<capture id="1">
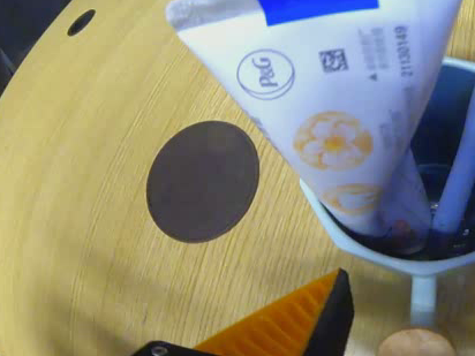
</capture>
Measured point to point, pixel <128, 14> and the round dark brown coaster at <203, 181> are 0.328 m apart.
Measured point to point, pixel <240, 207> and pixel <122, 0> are 0.429 m apart.
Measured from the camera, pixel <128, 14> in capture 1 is 0.451 m away.
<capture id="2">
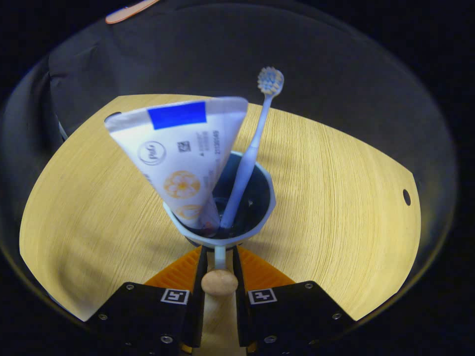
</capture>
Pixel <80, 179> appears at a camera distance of 0.224 m.
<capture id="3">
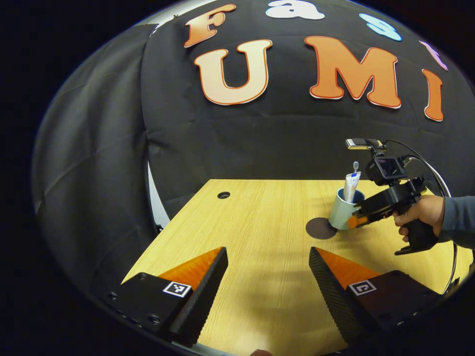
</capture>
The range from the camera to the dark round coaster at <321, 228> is 0.416 m.
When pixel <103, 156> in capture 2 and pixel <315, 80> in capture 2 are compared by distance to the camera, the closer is pixel <315, 80> in capture 2.
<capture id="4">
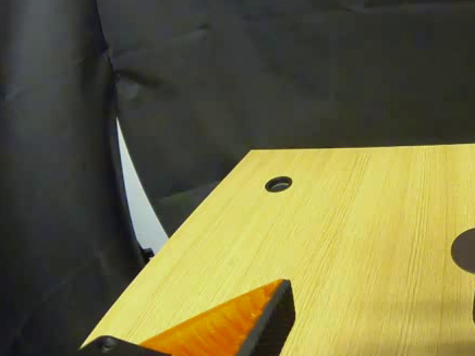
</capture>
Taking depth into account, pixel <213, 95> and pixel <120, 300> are 0.533 m apart.
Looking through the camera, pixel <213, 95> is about 0.797 m away.
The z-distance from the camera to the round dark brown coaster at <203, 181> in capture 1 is 0.270 m.
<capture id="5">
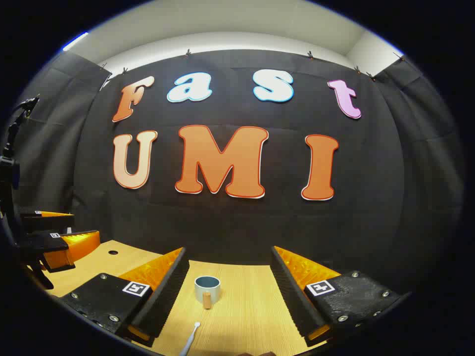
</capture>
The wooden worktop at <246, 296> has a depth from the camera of 0.364 m.
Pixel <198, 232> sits 0.581 m from the camera.
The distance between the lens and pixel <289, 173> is 0.555 m.
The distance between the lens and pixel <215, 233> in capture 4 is 0.642 m.
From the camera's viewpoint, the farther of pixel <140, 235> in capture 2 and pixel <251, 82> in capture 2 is pixel <251, 82> in capture 2.
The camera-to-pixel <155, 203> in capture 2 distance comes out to 0.216 m.
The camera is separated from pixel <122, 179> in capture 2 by 0.235 m.
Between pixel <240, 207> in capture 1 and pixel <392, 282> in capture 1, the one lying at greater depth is pixel <240, 207> in capture 1.
